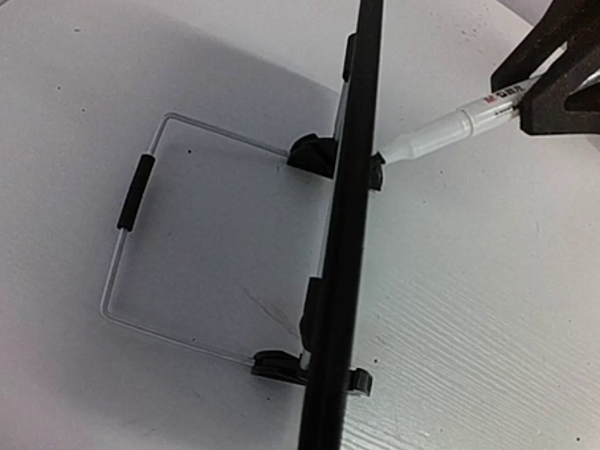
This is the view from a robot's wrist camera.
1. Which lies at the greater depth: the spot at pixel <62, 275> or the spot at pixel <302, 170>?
The spot at pixel <302, 170>
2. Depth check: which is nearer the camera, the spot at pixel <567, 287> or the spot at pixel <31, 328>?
The spot at pixel <31, 328>
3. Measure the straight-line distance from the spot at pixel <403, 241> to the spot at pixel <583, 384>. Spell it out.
Twenty-one centimetres
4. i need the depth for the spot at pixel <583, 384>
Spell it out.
Thirty-two centimetres
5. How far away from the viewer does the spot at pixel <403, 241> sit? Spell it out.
Thirty-four centimetres
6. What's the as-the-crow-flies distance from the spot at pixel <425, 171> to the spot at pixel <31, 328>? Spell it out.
Thirty-two centimetres
